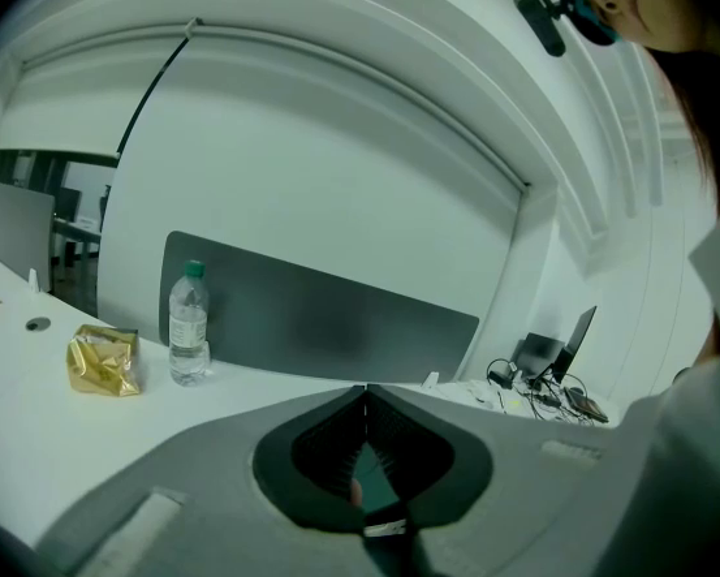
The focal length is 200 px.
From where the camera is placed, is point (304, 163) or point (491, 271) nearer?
point (304, 163)

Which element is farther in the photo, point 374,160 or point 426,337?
point 374,160

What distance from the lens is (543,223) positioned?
2.497ft

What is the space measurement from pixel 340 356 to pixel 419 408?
1.263ft

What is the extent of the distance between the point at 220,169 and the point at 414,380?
0.877 m

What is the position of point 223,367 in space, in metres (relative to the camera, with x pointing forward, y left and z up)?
(0.358, 0.293, -0.169)

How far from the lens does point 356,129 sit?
1.883 ft

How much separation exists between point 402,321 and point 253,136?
28.17 inches

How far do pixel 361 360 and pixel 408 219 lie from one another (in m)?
0.525

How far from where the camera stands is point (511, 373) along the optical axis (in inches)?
29.38

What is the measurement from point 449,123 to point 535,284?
2.784 ft

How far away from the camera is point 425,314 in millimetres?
481

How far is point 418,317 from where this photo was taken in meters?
0.477

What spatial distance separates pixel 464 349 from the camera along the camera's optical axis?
569 mm

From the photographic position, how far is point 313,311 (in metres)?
0.395

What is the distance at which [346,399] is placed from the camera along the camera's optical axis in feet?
0.307

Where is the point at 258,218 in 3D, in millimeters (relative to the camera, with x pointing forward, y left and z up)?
(555, 314, 217)

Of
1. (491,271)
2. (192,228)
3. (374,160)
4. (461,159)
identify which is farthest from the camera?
(491,271)

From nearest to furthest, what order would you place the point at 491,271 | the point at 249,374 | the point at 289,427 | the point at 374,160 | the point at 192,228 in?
the point at 289,427 < the point at 249,374 < the point at 192,228 < the point at 374,160 < the point at 491,271

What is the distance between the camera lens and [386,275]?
72.1 cm

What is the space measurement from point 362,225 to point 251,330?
473 mm

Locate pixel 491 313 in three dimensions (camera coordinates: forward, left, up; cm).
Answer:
(93.4, -71.1, -13.4)
